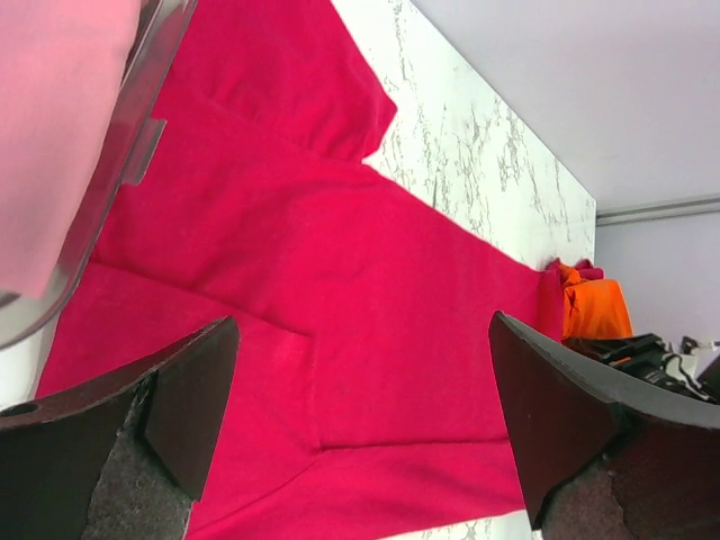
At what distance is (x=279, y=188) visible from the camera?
360mm

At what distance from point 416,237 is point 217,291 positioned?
23.6 cm

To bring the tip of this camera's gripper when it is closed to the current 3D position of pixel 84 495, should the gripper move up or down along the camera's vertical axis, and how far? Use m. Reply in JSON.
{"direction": "down", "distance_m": 0.017}

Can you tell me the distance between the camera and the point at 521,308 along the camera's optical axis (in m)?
0.630

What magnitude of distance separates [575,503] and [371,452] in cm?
34.7

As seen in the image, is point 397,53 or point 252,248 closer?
point 252,248

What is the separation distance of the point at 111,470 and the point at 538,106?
27.75 inches

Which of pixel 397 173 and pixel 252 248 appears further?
pixel 397 173

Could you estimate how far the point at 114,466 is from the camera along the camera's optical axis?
0.076 metres

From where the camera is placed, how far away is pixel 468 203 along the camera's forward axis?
56.2 cm

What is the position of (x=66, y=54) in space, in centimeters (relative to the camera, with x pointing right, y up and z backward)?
(-12.5, 9.0, -18.2)

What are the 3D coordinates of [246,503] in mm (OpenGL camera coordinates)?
(-88, -170, -321)

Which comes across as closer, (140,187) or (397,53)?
(140,187)

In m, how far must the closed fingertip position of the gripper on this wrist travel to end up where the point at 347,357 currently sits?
0.258

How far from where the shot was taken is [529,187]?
68.7cm

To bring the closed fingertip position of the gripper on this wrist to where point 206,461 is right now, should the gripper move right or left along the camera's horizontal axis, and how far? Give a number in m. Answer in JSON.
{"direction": "left", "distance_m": 0.042}

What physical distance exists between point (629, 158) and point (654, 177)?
8.3cm

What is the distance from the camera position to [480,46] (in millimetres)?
556

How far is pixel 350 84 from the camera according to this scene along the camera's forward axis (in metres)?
0.418

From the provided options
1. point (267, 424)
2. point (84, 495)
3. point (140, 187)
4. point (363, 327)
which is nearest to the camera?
point (84, 495)

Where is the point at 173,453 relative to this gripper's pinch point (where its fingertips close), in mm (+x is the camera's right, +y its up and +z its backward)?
(-42, -23, 50)

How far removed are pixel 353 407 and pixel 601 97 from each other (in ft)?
1.768

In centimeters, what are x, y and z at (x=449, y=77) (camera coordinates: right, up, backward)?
(10.4, 24.3, -54.9)

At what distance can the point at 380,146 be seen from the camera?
0.455m

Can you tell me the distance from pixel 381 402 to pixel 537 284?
0.357 m

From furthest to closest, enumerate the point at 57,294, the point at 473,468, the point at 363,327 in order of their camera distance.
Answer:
the point at 473,468, the point at 363,327, the point at 57,294

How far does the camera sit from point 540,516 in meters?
0.107
